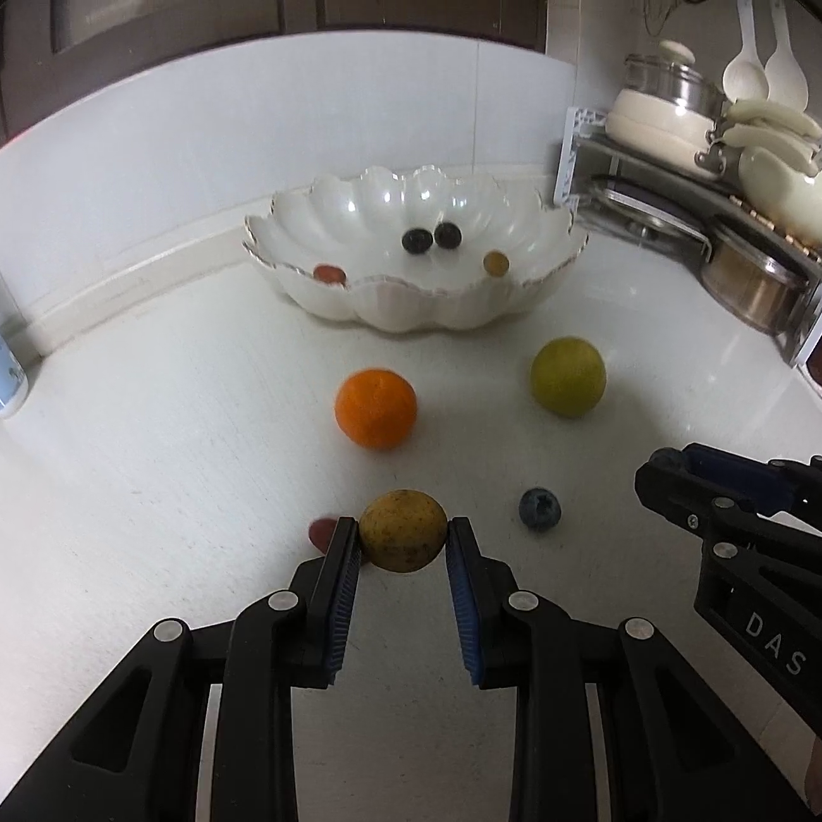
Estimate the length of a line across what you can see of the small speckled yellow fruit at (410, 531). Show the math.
Physical size ~ 2.5 cm
Edge pixels: (359, 531), (446, 531)
Size in the image = 446 - 359 = 87 px
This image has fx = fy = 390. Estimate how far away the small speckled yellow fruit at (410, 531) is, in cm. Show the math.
Depth = focal length * physical size / size in the image = 390 * 2.5 / 87 = 11.2 cm
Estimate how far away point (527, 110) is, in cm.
38.5
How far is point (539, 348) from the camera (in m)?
0.28
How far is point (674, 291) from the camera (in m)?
0.35
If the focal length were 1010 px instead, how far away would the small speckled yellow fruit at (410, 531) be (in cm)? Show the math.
Depth = focal length * physical size / size in the image = 1010 * 2.5 / 87 = 29.0 cm
